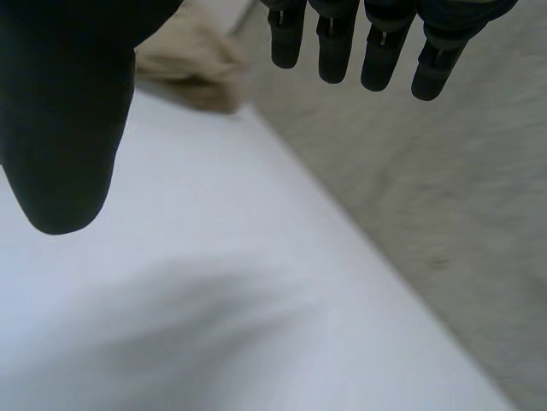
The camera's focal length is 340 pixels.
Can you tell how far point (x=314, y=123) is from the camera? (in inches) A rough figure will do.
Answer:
The camera sees point (x=314, y=123) at a depth of 30 inches.
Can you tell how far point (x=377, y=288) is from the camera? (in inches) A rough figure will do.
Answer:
The camera sees point (x=377, y=288) at a depth of 20 inches.
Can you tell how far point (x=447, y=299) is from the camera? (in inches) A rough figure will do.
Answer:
The camera sees point (x=447, y=299) at a depth of 23 inches.
